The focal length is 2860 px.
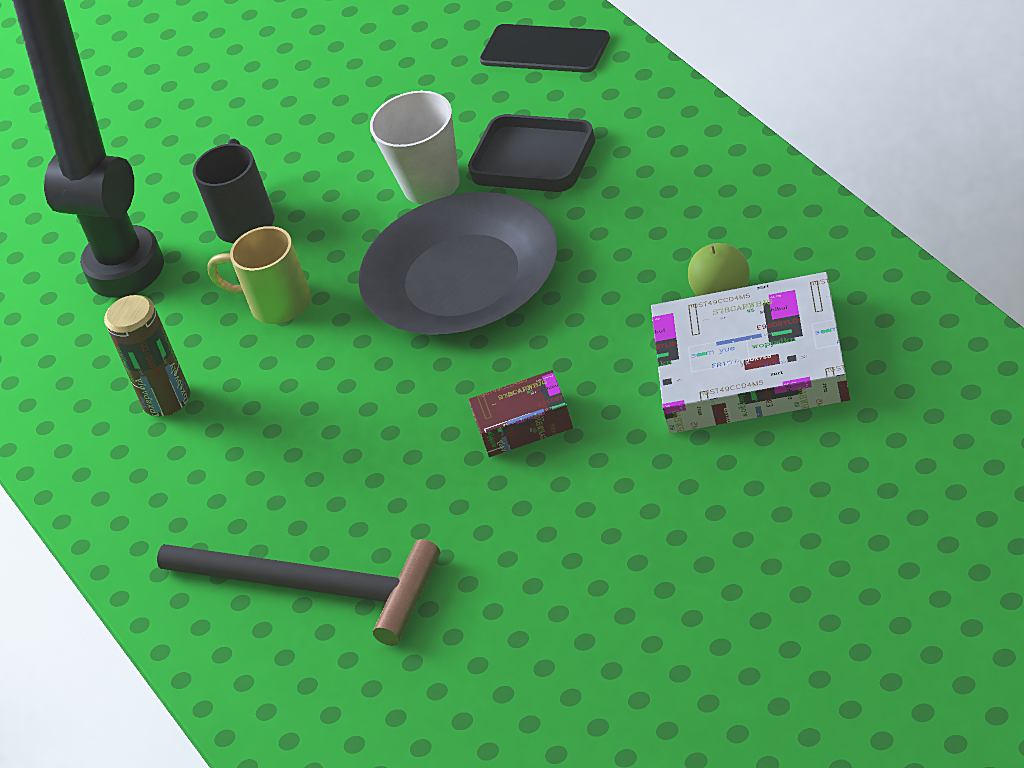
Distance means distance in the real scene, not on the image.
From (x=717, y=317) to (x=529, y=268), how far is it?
247 millimetres

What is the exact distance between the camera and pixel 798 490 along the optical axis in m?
2.720

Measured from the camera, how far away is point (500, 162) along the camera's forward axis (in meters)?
3.145

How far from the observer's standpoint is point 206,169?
10.310ft

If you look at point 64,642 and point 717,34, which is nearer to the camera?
point 64,642

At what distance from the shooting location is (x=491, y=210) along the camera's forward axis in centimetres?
307.4

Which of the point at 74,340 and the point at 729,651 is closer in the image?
the point at 729,651

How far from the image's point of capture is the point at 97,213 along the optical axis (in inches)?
119.91

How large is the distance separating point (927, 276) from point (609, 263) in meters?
0.337

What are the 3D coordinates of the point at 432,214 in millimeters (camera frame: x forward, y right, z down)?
(3086, -86, -183)

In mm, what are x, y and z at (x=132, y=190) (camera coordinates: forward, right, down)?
(3079, -408, -208)

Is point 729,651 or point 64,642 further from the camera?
point 64,642

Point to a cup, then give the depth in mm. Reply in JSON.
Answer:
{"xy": [418, 144], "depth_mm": 3050}

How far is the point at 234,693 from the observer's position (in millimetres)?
2696

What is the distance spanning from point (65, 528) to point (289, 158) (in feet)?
1.840

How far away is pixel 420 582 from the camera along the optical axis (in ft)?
8.913

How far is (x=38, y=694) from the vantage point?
3876mm

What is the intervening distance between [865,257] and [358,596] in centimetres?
63.5
